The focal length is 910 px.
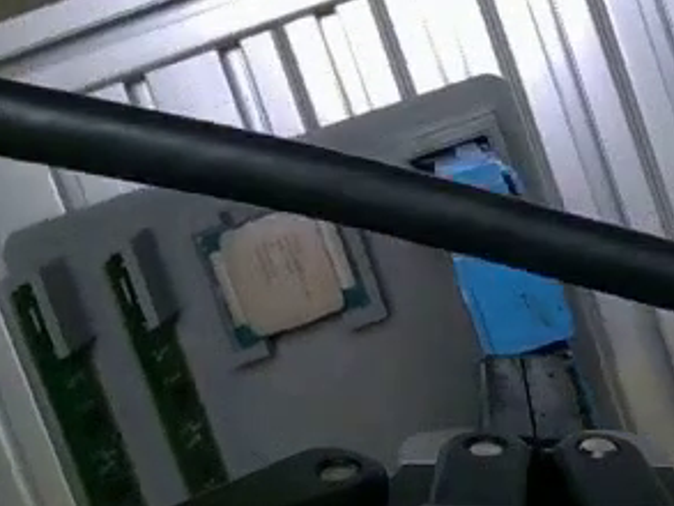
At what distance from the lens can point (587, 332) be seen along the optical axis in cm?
35.4

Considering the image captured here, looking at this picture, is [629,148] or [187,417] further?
[187,417]

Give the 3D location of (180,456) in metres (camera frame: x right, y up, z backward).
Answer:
(-0.057, -0.075, -0.358)

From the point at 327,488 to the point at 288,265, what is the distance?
0.242 metres

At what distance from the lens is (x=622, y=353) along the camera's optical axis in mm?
356

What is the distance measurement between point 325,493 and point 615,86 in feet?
0.897

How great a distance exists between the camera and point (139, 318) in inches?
13.90

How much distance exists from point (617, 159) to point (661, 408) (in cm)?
10.2

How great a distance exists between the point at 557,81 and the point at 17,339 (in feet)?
0.783

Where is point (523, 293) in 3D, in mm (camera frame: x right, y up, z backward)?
(40, -9, -192)

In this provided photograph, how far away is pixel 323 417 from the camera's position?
1.214ft

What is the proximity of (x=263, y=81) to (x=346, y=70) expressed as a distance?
33mm

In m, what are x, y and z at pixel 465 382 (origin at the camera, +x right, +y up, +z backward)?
(0.051, -0.051, -0.359)

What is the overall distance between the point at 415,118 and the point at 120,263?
0.396ft

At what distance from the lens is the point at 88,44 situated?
362 mm

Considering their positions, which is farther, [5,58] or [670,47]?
[5,58]

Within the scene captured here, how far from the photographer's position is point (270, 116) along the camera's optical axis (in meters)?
0.356

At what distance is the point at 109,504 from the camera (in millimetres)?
370

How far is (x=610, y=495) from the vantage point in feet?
0.321

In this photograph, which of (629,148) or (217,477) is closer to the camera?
(629,148)

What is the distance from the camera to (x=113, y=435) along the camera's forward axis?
0.377 metres
